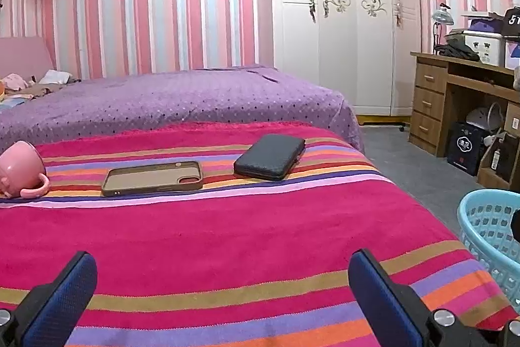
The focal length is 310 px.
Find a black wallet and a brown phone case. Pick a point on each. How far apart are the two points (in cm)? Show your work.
Black wallet: pixel (270, 157), depth ≈ 48.0 cm
Brown phone case: pixel (152, 178), depth ≈ 45.8 cm
Gap across the image ≈ 18.4 cm
Depth gap = 48.0 - 45.8 = 2.2 cm
Straight-line distance = √(gap across the image² + depth gap²) = √(18.4² + 2.2²) = 18.5 cm
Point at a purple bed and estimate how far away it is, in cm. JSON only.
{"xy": [146, 104], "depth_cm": 121.5}
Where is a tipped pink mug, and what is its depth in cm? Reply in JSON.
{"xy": [19, 169], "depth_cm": 39.3}
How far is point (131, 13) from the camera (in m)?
2.735
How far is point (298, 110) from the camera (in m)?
1.179
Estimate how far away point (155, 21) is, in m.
2.793
